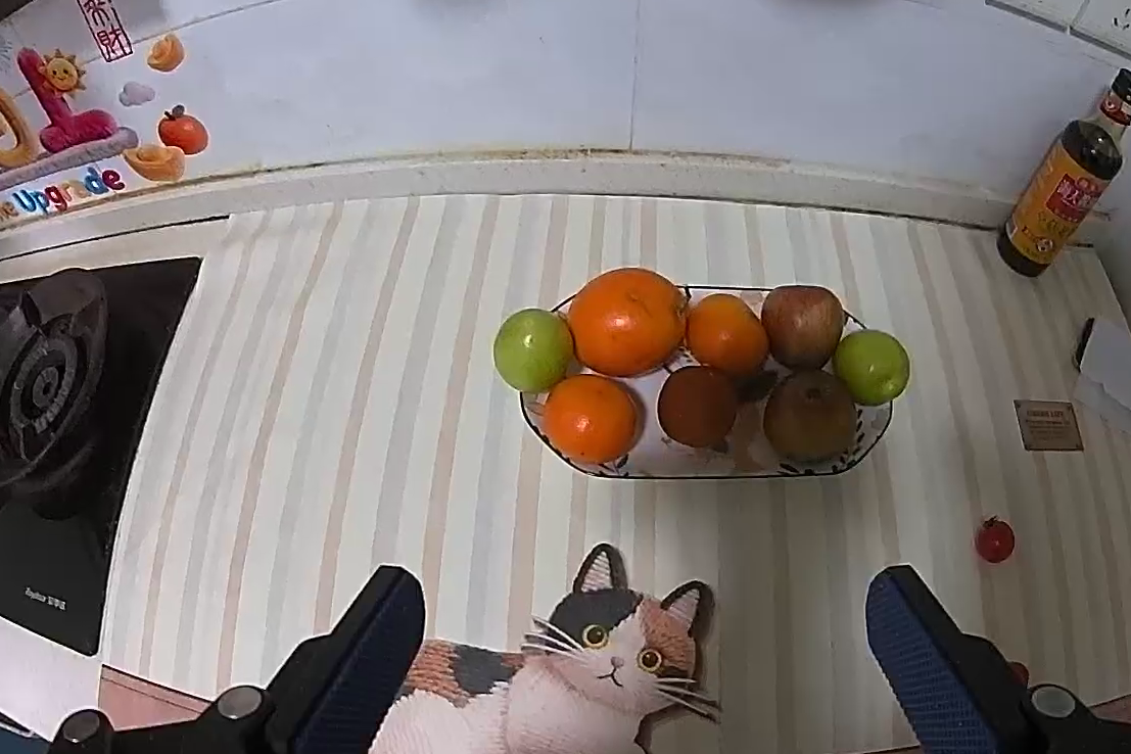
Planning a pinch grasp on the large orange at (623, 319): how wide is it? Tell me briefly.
Just about 0.078 meters.

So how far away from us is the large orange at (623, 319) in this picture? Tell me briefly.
Its depth is about 0.406 meters.

